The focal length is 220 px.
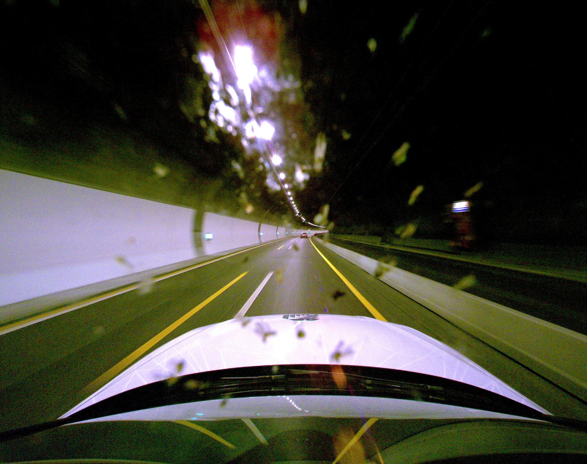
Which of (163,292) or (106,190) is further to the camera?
(106,190)

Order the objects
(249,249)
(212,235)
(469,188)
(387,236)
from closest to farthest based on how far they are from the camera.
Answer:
(469,188) < (212,235) < (249,249) < (387,236)

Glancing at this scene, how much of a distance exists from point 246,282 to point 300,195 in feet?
107

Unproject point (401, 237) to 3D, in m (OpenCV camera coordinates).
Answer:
(10.31, 0.65, 21.84)

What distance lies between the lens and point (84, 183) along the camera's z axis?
668 cm

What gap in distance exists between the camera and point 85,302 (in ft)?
16.1

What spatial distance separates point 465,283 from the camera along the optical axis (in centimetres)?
626

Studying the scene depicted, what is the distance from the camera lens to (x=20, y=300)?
16.8 feet

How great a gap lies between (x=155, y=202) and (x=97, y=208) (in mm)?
2786

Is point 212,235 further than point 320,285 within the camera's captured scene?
Yes

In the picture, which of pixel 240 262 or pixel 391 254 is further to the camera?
pixel 391 254

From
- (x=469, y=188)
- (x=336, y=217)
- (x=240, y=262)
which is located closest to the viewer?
(x=240, y=262)

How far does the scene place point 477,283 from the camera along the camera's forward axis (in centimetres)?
618

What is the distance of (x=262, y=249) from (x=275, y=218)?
2580cm

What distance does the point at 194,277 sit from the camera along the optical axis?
298 inches

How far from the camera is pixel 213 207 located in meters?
16.3

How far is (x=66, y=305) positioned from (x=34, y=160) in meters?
3.62

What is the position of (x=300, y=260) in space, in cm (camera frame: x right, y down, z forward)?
(14, 157, 1179)

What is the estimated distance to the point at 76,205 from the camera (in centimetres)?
664

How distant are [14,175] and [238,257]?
966 centimetres

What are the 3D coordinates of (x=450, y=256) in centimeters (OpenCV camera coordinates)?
(866, 144, 1247)

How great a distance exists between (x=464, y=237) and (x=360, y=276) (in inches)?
351

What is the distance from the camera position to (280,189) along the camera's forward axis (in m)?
28.6
